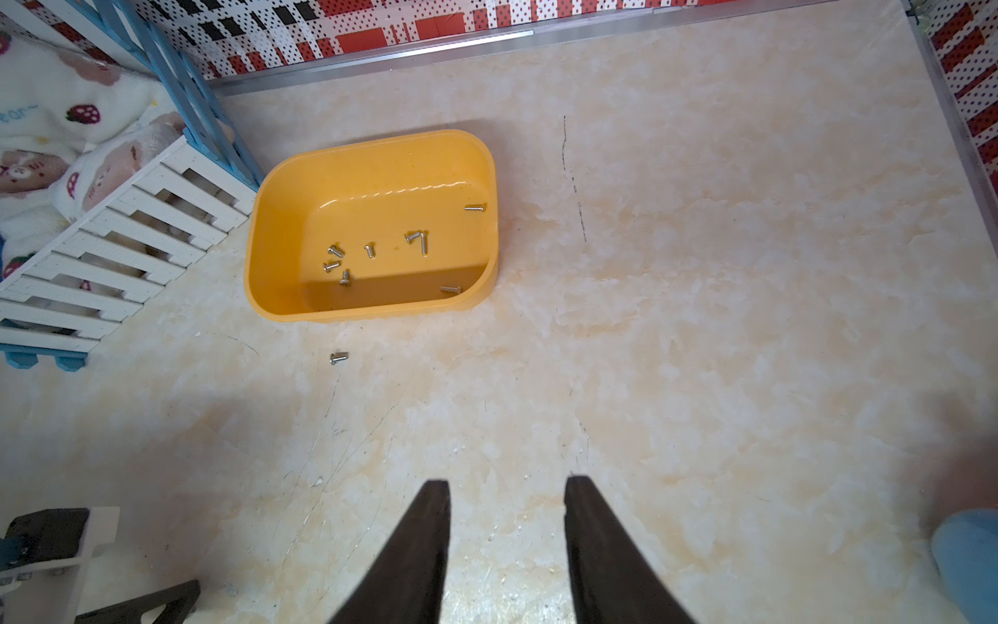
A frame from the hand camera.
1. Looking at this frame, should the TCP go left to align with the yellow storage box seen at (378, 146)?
yes
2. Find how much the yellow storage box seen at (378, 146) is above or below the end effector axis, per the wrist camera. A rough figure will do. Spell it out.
seven centimetres up
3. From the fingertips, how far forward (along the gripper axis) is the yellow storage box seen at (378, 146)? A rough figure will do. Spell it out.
thirty-one centimetres
